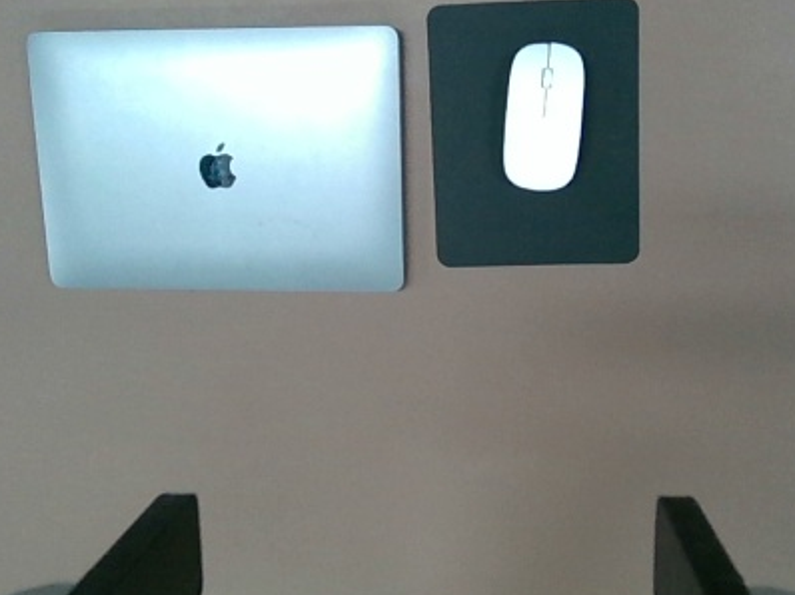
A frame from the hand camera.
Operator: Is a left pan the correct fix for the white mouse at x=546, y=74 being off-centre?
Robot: no
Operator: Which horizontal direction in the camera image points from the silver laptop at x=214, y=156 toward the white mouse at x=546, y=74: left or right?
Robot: right
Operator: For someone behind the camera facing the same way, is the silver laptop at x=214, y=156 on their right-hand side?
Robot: no
